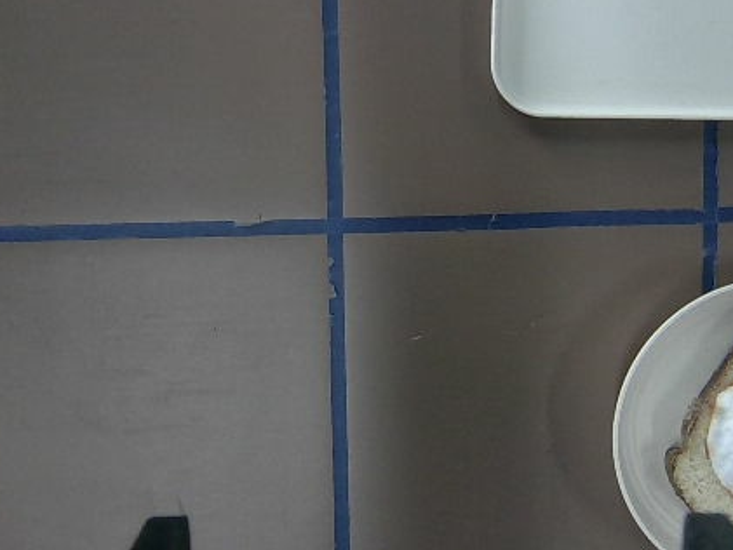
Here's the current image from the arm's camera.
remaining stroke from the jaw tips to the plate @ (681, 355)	0.356 m
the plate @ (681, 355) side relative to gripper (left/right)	Right
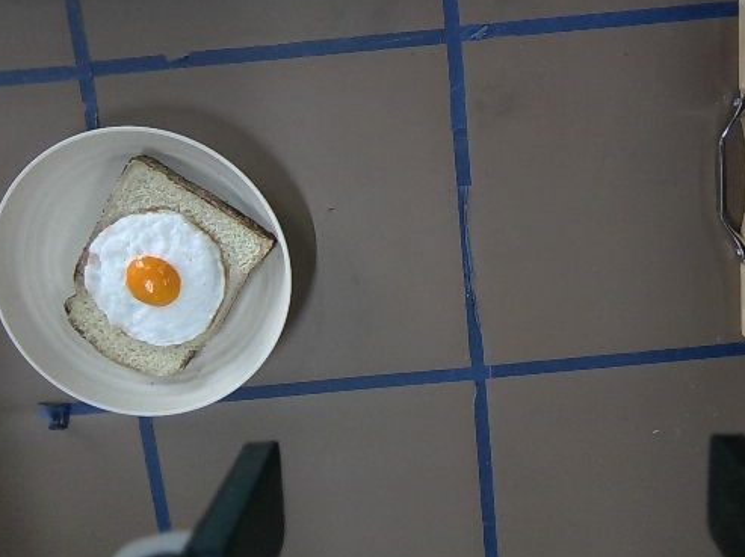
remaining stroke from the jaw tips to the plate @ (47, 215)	0.315 m
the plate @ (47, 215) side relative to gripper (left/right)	Left
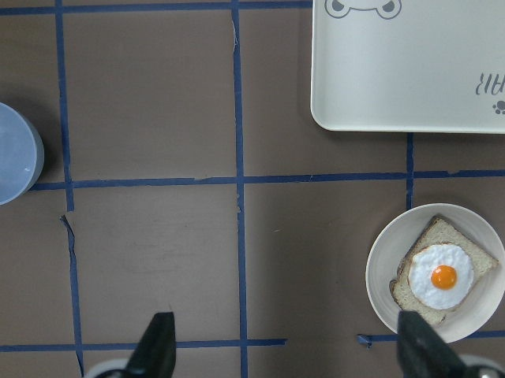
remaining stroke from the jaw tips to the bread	0.344 m
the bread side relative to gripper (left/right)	Right
